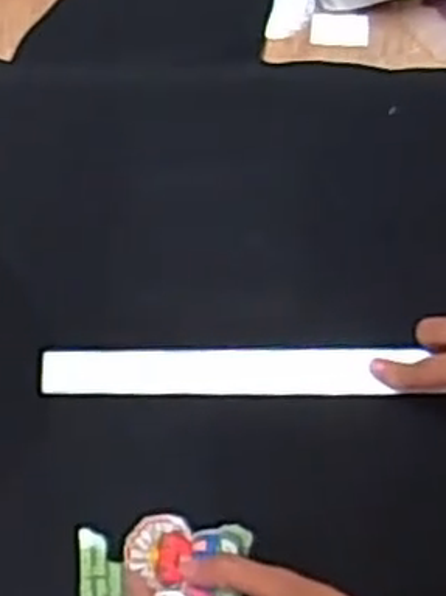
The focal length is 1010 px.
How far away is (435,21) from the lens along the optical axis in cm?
77.9

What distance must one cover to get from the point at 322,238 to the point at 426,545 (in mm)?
269

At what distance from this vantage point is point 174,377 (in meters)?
0.64

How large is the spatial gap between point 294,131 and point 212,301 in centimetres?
12.5

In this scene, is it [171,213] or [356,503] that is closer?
[171,213]

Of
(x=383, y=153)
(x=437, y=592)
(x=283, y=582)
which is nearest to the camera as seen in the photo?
(x=283, y=582)

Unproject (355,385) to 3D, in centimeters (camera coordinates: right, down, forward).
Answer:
(8.3, 5.4, 63.6)

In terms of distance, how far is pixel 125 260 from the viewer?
2.107 ft

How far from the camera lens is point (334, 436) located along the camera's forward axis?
0.77m

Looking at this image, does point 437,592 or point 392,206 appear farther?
point 437,592

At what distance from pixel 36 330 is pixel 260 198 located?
0.17m

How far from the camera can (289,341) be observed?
63.2cm

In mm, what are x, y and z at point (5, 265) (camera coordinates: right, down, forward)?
(-138, -21, 643)

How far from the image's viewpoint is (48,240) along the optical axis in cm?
64.4

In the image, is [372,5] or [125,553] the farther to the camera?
[372,5]

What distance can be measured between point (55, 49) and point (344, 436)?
1.225ft

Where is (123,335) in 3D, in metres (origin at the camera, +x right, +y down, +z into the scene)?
(-0.062, 0.023, 0.638)

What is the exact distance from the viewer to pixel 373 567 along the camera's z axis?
2.523 feet

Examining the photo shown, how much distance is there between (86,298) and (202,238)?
0.272ft

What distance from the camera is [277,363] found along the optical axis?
0.63m

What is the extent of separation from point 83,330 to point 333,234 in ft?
0.56

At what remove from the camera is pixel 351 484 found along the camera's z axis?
0.78 meters

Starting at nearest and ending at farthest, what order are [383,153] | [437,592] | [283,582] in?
[283,582] < [383,153] < [437,592]
